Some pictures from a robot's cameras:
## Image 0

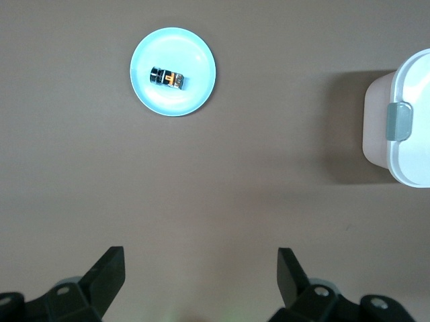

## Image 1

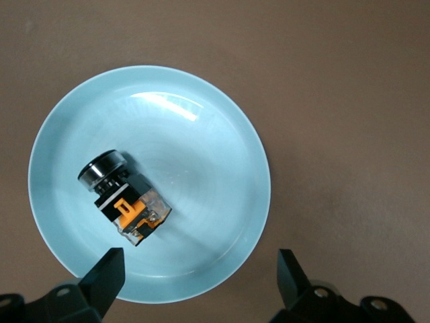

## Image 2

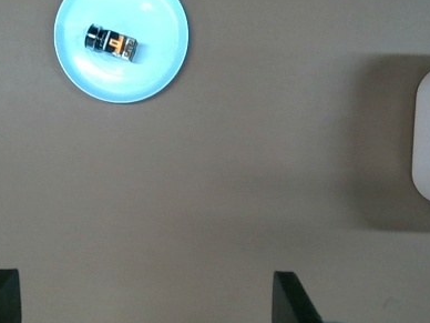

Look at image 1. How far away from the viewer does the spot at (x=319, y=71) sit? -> 0.205 m
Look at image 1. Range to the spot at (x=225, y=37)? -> 0.202 m
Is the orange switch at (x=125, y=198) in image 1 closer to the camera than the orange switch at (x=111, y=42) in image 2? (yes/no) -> yes
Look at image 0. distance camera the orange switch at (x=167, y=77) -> 0.545 m
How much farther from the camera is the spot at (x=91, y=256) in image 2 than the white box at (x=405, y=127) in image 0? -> 0.178 m
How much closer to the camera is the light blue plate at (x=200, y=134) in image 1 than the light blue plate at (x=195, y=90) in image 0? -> 0.373 m
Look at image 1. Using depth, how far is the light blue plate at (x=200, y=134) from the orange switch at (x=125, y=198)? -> 0.075 m
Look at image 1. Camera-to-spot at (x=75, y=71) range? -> 0.206 m
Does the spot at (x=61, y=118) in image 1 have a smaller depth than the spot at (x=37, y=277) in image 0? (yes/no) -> yes
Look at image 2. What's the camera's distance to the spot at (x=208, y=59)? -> 0.607 m
